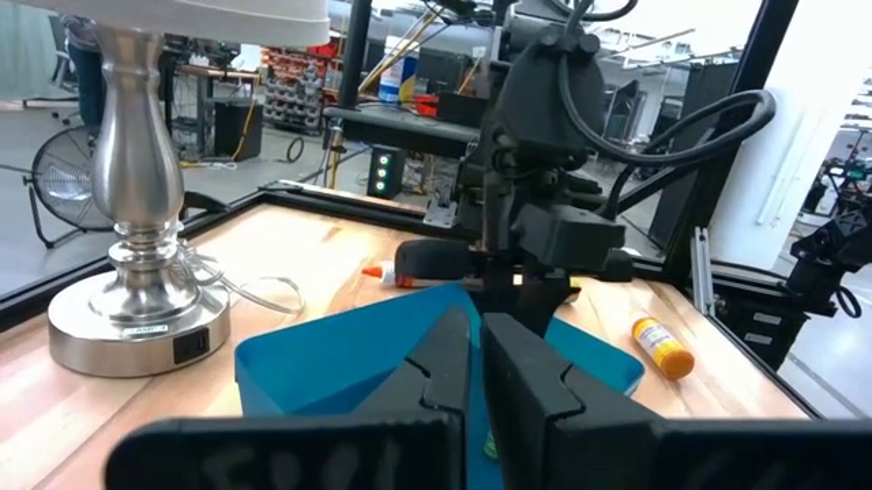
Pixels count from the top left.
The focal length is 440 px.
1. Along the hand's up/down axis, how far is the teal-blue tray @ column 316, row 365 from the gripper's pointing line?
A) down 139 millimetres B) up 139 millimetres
A
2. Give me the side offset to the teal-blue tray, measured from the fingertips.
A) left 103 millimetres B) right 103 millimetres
A
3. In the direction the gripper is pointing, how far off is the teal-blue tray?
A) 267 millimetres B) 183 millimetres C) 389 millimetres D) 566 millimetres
B
